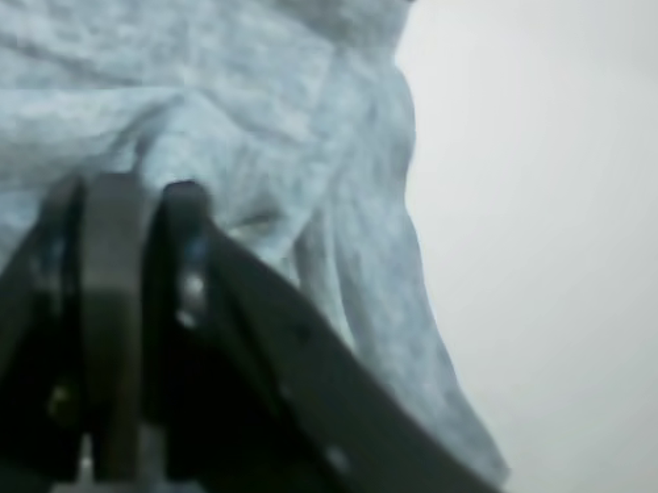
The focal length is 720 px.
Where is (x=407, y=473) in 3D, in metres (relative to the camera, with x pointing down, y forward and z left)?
(0.020, 0.065, -0.006)

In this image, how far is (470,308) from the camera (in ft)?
0.601

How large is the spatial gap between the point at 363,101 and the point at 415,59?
30 mm

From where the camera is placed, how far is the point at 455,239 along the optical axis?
17.9 cm

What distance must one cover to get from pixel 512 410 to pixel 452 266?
43mm

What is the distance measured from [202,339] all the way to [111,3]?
6.6 centimetres

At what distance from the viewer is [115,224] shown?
0.302 feet

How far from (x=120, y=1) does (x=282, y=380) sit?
78 mm

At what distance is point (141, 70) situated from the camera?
0.124 m

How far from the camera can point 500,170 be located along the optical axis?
0.182 meters

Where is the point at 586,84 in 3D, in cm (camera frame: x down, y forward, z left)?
(-3.9, 19.0, -6.0)

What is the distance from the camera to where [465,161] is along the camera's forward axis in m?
0.177

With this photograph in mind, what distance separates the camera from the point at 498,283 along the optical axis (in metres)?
0.186

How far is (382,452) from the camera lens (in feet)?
0.221

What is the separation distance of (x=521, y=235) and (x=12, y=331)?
0.137 metres

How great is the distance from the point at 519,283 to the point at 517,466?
4.8 centimetres

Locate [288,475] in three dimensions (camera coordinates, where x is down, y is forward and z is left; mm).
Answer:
(23, 71, 4)

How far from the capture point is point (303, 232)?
5.54 inches
